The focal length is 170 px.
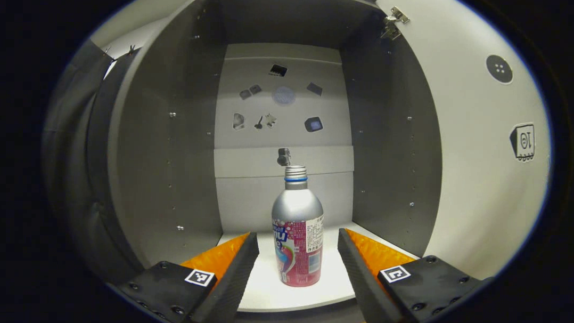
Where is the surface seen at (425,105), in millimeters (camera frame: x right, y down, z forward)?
(208, -96, 185)

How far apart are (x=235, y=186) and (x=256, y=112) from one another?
0.211m

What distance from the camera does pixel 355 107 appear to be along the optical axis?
403 millimetres

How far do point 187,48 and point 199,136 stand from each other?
0.621 ft

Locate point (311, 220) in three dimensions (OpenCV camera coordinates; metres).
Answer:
(0.025, 0.071, 0.171)

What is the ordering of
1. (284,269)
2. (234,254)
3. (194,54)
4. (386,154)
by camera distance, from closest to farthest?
1. (234,254)
2. (284,269)
3. (194,54)
4. (386,154)

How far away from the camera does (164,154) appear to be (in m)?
0.177

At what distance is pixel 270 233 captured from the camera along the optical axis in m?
0.407

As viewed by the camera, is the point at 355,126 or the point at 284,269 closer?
the point at 284,269

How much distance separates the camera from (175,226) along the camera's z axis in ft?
0.594

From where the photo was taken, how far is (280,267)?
7.59 inches

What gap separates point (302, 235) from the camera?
0.551ft

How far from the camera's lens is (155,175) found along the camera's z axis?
154mm

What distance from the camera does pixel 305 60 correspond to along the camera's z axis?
430 mm

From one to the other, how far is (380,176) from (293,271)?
26.5 cm

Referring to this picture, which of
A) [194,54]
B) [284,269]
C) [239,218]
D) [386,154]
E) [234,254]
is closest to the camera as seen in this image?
[234,254]

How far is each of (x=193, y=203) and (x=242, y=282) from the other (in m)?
0.210

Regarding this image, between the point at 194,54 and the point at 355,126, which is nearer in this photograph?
the point at 194,54

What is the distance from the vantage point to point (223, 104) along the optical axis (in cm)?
40.2

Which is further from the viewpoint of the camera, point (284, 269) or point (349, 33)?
point (349, 33)

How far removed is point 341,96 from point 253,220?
1.473 feet

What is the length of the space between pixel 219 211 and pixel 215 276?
35.2 cm

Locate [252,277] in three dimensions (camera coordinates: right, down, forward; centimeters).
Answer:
(-6.0, 21.0, 21.0)
